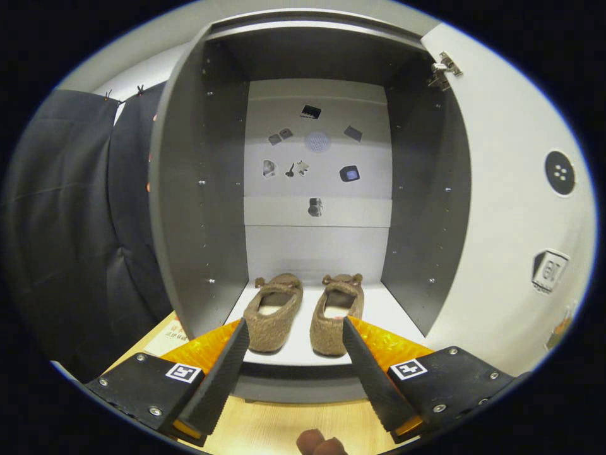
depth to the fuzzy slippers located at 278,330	24.0 centimeters
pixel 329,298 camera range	33.1 centimeters
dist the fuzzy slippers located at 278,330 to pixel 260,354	6.7 centimeters
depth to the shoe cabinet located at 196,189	24.9 centimeters
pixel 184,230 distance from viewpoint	22.2 centimeters
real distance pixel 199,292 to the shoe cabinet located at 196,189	16.3 centimeters
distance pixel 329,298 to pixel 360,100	53.4 centimeters
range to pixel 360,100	42.5 centimeters
